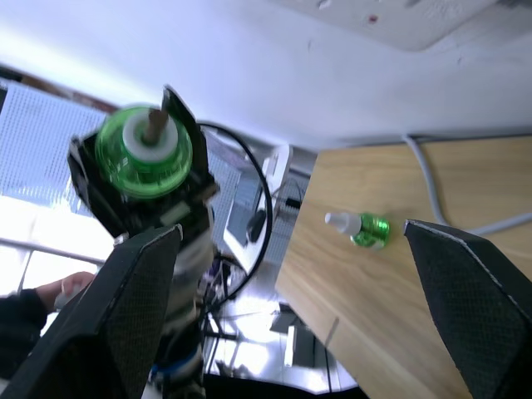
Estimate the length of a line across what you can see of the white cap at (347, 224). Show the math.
True size ≈ 4.4 cm
Opposite edges: (326, 223), (361, 225)
Size in the image = √((361 − 326)² + (225 − 223)²) = 35 px
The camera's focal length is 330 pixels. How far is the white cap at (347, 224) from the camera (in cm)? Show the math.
Depth = focal length × true size ÷ size in the image = 330 × 4.4 ÷ 35 = 41.5 cm
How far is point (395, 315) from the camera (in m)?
0.362
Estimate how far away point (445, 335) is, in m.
0.082
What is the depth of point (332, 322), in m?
0.469
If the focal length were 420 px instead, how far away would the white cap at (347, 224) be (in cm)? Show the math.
Depth = focal length × true size ÷ size in the image = 420 × 4.4 ÷ 35 = 52.8 cm
